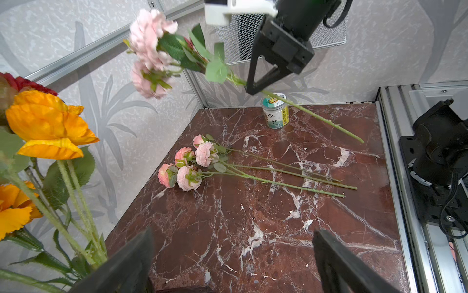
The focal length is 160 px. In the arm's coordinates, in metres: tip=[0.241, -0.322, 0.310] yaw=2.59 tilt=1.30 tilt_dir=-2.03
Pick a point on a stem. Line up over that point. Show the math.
Stem: pixel (241, 166)
Going straight down, the gripper lands: below the image
Offset right in the image ≈ -0.068 m
Offset up in the image ≈ 0.295 m
Image right, in the arm's axes = (cos(yaw), sin(yaw)) = (cos(2.59), sin(2.59)) = (-0.852, 0.524)
Image up, in the arm's axes = (-sin(yaw), cos(yaw)) = (-0.524, -0.852)
Move = offset right × image right + offset up × image up = -0.068 × (-0.852, 0.524) + 0.295 × (-0.524, -0.852) = (-0.097, -0.287) m
Goal = tip + move = (0.241, -0.322) + (-0.097, -0.287) = (0.144, -0.609) m
Distance to move = √((-0.097)² + (-0.287)²) = 0.303 m
Lined up already (within 0.02 m)? 0.303 ≥ 0.02, so no
